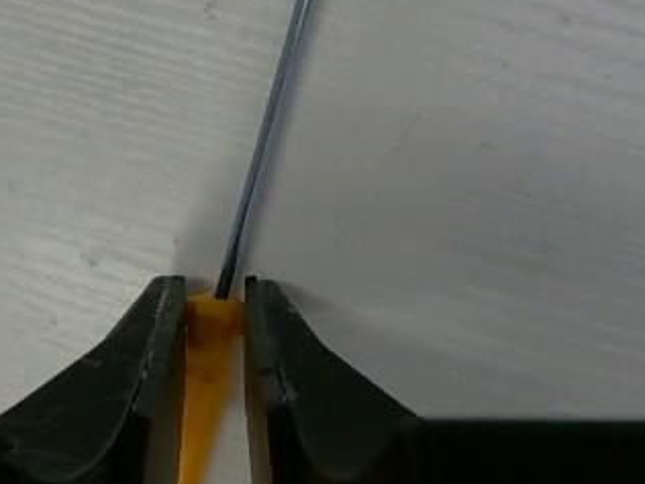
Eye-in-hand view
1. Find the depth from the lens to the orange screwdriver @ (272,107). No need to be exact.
6 in
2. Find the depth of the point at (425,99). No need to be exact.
6 in
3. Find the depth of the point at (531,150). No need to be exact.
6 in
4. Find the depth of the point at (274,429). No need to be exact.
3 in
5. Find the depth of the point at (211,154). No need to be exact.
6 in
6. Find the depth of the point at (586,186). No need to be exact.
6 in
